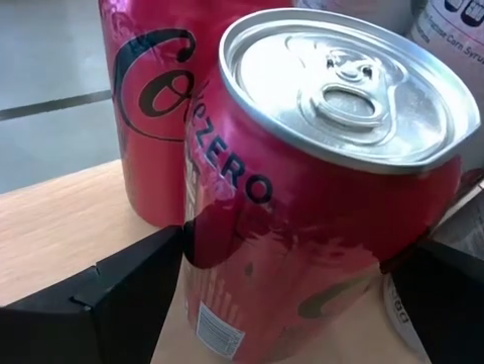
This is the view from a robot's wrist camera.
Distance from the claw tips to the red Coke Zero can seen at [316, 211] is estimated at 4.7 cm.
